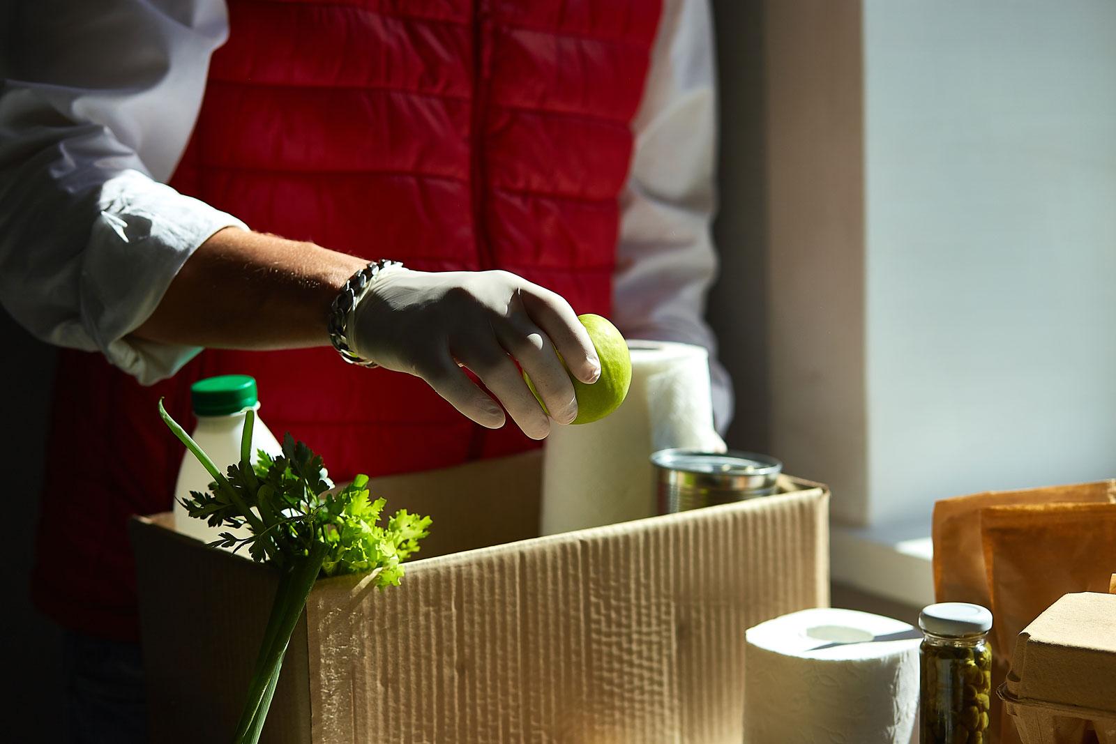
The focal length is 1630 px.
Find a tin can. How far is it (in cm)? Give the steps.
Pixel: (711, 477)
Edge pixels: (655, 482), (781, 471)
Apparent size = √((781 - 655)² + (482 - 471)²) = 126 px
Actual size ≈ 8.1 cm
Depth = focal length × actual size / apparent size = 1630 × 8.1 / 126 = 104.8 cm
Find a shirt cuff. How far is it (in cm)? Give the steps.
Pixel: (141, 269)
Edge pixels: (123, 369), (156, 182)
Apparent size = √((156 - 123)² + (369 - 182)²) = 190 px
Actual size ≈ 11.6 cm
Depth = focal length × actual size / apparent size = 1630 × 11.6 / 190 = 99.5 cm
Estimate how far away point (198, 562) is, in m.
0.922
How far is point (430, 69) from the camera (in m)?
1.218
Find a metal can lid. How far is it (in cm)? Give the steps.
Pixel: (717, 462)
Edge pixels: (651, 459), (781, 466)
Apparent size = √((781 - 651)² + (466 - 459)²) = 130 px
Actual size ≈ 8.5 cm
Depth = focal length × actual size / apparent size = 1630 × 8.5 / 130 = 106.6 cm
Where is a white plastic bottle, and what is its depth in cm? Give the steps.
Pixel: (219, 444)
Edge pixels: (192, 535), (239, 375)
Apparent size = √((239 - 192)² + (535 - 375)²) = 167 px
Actual size ≈ 10.0 cm
Depth = focal length × actual size / apparent size = 1630 × 10.0 / 167 = 97.6 cm
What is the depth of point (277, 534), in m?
0.855
